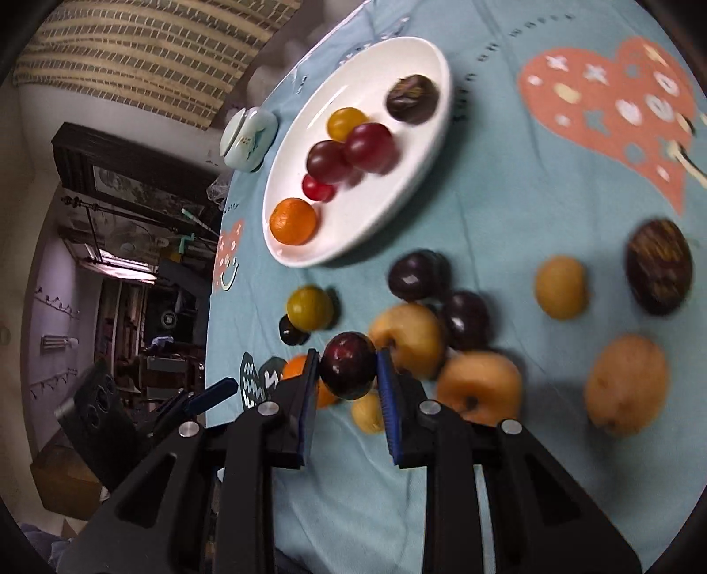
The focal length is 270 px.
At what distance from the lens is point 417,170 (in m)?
0.140

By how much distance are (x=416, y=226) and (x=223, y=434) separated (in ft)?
0.519

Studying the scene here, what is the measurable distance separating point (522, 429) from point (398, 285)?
9.9 cm

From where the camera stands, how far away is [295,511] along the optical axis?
8.08 inches

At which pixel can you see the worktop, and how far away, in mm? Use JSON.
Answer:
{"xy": [507, 186], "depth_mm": 127}

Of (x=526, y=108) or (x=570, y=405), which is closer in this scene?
(x=570, y=405)

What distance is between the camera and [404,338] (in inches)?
5.28

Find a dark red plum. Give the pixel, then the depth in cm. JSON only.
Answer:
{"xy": [347, 372], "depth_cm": 10.8}

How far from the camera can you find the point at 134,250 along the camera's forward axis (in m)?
1.642

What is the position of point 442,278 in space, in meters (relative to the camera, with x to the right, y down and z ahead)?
(0.054, -0.006, 0.153)

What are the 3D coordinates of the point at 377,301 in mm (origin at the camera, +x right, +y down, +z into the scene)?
(19, 9, 188)

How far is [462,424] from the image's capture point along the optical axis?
0.067 m

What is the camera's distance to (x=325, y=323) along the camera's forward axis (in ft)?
0.698

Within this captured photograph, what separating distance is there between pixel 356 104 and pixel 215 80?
1.053 m

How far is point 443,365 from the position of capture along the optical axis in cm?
14.2

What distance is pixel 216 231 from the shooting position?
1670 mm

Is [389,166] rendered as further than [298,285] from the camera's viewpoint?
No

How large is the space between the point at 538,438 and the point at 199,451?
14.1cm
